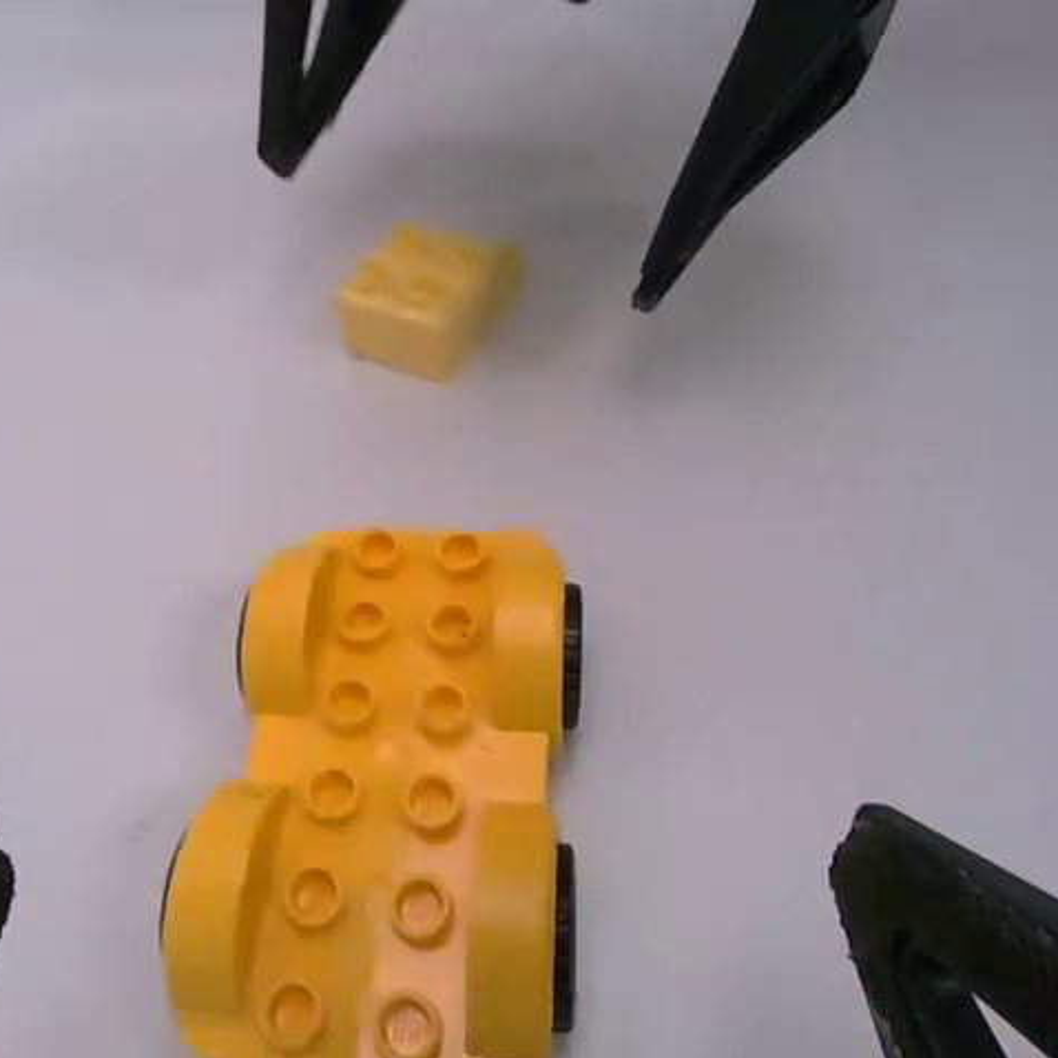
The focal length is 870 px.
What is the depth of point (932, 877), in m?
0.078
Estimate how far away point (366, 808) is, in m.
0.139
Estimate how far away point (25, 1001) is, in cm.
14.7
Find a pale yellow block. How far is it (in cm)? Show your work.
Location: (428, 293)
Edge pixels: (351, 277), (495, 318)
Apparent span = √((495 − 351)² + (318 − 277)²) = 150 px
True span ≈ 4.1 cm
Distance from the camera = focal length × true span ÷ apparent span = 870 × 4.1 ÷ 150 = 23.8 cm
